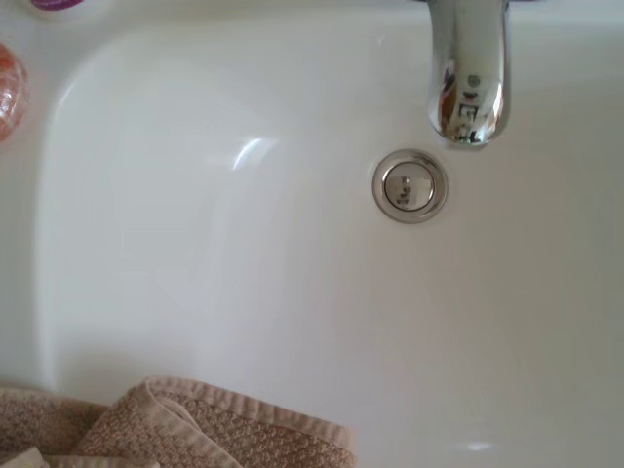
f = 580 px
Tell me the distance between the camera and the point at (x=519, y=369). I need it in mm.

408 mm

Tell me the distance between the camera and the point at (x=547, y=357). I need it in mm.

409 mm

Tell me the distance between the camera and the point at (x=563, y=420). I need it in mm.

405 mm

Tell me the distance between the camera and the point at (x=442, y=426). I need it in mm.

404 mm

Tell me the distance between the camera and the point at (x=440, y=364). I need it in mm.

411 mm

